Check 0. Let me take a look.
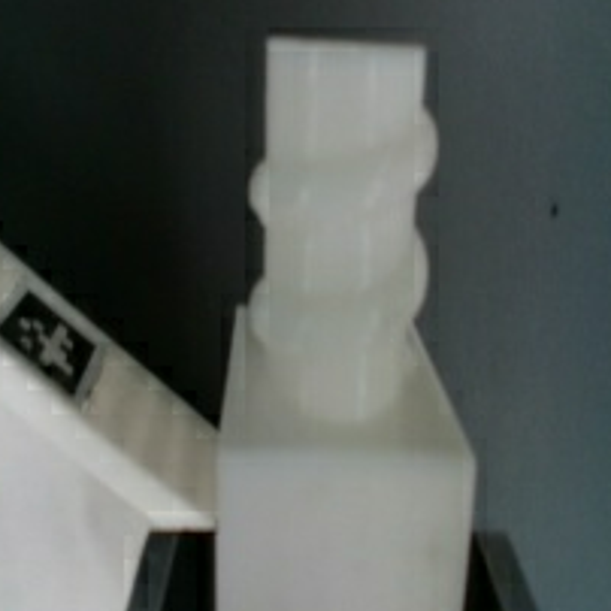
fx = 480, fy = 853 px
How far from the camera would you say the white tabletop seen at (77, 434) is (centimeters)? 11.4 centimeters
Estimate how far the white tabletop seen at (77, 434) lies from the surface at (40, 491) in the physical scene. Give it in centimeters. 4.7 centimeters
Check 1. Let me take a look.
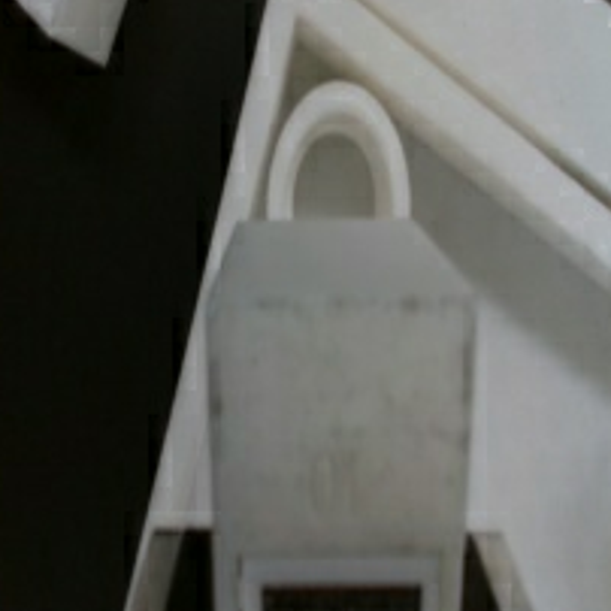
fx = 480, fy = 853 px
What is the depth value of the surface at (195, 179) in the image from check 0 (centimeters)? 13.9 centimeters
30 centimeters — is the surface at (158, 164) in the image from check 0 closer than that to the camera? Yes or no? yes
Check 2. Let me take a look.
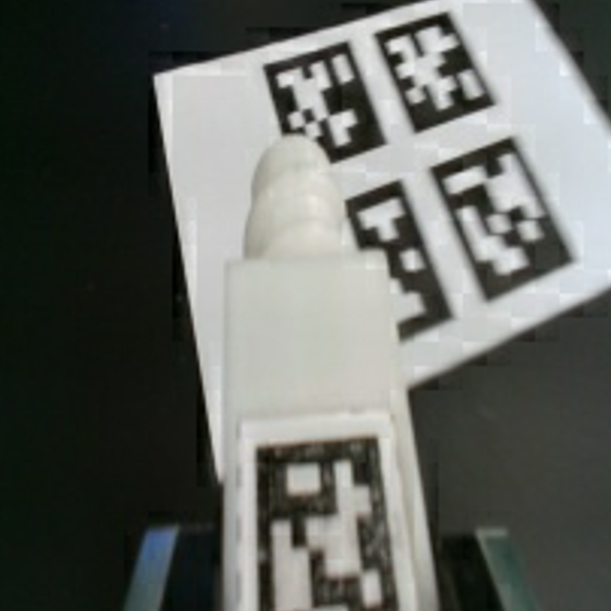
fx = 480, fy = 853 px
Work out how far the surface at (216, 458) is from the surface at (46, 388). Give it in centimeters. 6.2 centimeters
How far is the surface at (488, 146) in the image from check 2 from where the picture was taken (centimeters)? 23.0 centimeters
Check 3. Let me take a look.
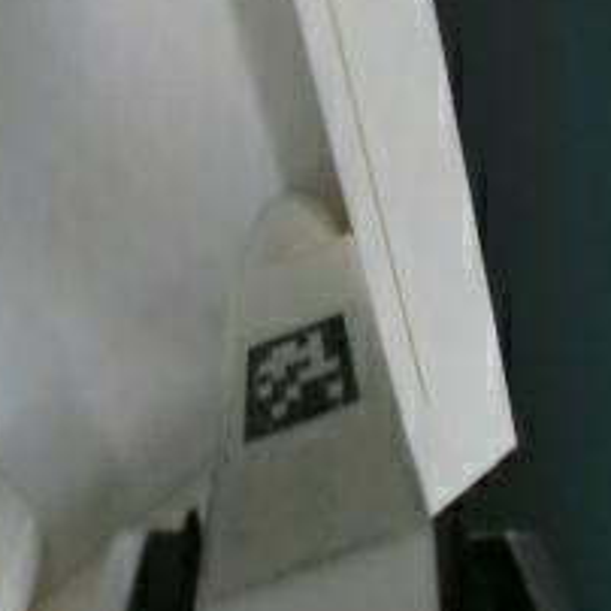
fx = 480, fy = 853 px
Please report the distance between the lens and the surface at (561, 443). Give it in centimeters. 17.4 centimeters
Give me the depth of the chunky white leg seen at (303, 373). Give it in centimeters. 8.8 centimeters
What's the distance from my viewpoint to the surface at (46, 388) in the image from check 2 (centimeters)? 16.7 centimeters
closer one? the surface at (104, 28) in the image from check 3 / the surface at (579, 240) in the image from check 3 the surface at (104, 28) in the image from check 3
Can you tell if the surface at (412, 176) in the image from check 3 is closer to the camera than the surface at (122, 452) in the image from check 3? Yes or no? yes
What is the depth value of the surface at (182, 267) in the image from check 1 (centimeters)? 14.1 centimeters
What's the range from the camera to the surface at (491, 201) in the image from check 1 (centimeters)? 13.8 centimeters
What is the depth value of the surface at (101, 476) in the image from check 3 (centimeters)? 15.9 centimeters
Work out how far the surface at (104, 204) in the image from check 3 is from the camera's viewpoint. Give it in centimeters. 13.9 centimeters
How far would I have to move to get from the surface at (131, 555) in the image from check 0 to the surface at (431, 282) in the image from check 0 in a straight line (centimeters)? 10.9 centimeters
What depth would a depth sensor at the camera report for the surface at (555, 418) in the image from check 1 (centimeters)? 14.4 centimeters
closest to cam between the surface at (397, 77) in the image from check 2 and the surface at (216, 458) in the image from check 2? the surface at (216, 458) in the image from check 2
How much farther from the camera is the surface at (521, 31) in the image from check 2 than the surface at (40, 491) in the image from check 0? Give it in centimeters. 12.0 centimeters
